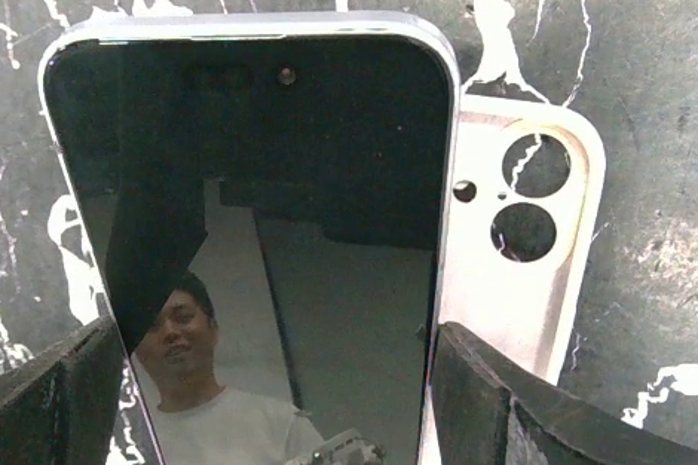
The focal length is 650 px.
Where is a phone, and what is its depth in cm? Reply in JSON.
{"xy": [256, 127], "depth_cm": 11.1}
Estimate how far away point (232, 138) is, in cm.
11.3
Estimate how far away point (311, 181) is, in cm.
11.8
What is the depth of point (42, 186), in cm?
22.2
